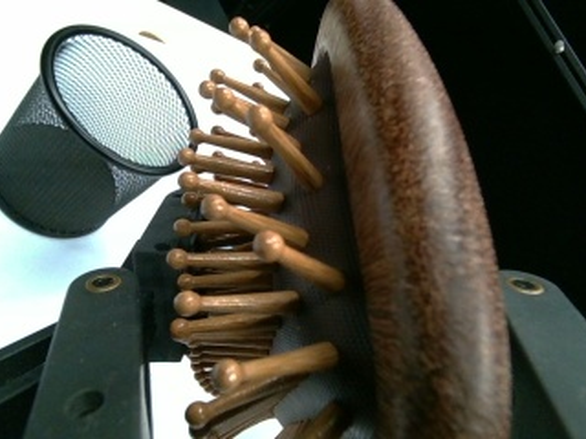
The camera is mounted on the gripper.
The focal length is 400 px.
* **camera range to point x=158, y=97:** 23.7 cm
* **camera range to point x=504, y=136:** 111.6 cm
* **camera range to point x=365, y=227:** 5.9 cm
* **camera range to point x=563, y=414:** 5.5 cm
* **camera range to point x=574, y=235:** 100.9 cm
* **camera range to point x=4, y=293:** 20.6 cm
